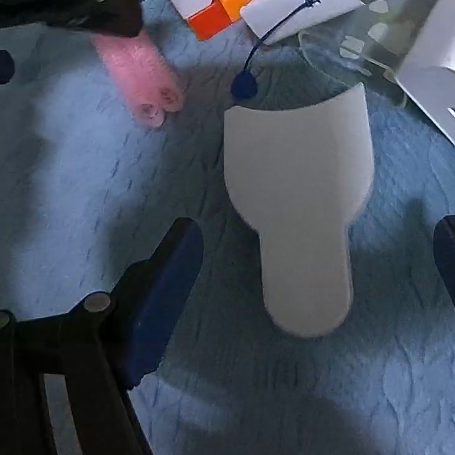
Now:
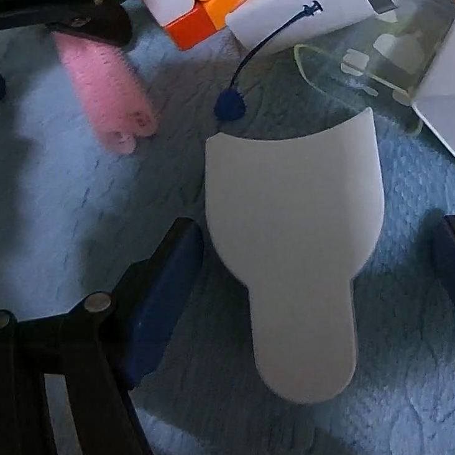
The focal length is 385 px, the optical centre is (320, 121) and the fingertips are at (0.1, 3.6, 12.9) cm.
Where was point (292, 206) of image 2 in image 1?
[298, 165]
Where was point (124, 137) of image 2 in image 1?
[153, 112]
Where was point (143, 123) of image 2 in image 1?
[171, 100]
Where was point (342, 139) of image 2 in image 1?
[337, 109]
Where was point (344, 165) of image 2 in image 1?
[339, 130]
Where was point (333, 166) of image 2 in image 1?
[330, 131]
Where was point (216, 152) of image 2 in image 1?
[232, 122]
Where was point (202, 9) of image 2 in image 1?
[220, 3]
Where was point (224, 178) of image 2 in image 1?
[239, 143]
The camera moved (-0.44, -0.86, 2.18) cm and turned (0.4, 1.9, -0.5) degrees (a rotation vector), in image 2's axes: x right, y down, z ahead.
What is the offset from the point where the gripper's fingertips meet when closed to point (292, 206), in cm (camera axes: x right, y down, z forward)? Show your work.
Match in image 1: (298, 165)
Lens distortion: small
Without the rotation = (298, 165) rotated by (-0.4, -1.9, 0.5) degrees = (285, 168)
Shift in y = 168 − 206 = -38 px
Pixels from centre = 168 − 121 = 47 px
Depth = (focal length × move down − pixels from centre × move ahead) / shift = (385 × (-0.86) − 47 × 2.18) / (-38) = (-331.1 − 102.46) / (-38) = -433.56 / (-38) = 11.4 cm
Right of the camera = (x − centre x) × depth / focal length = (292 − 320) × 11.4 / 385 = -0.8 cm
Down from the camera = (y − centre y) × depth / focal length = (206 − 121) × 11.4 / 385 = 2.5 cm
Offset = (right, down, depth) − fingertips = (-0.8, 2.5, 11.4) − (0.1, 3.6, 12.9) = (-0.9, -1.1, -1.5) cm
Is that point where the fingertips would close? maybe
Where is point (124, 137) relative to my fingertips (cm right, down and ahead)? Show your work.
Match in image 1: (153, 112)
Lens distortion: too large to triangulate
Depth by eye ≈ 12.4 cm
Right of the camera ≈ -6.9 cm
Down from the camera ≈ 0.6 cm
Offset = (right, down, depth) − fingertips = (-6.9, 0.6, 12.4) − (0.1, 3.6, 12.9) = (-7.0, -3.0, -0.5) cm
Is that point where the fingertips would close? no
